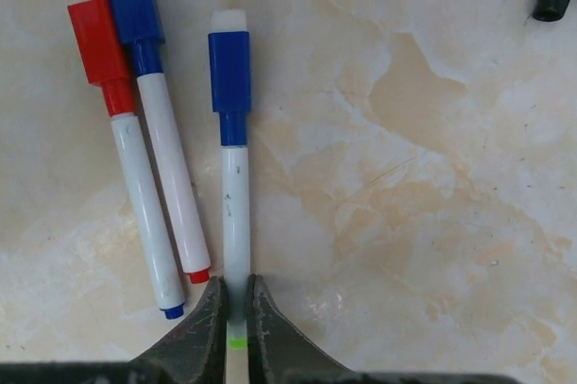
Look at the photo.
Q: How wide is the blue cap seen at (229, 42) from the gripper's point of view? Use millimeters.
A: ~12 mm.
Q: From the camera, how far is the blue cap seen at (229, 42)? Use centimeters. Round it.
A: ~13 cm.
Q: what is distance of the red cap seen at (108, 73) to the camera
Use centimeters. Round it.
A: ~13 cm.
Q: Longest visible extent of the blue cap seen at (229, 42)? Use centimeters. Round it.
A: ~3 cm.
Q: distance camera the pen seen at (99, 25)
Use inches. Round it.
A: ~5 in.
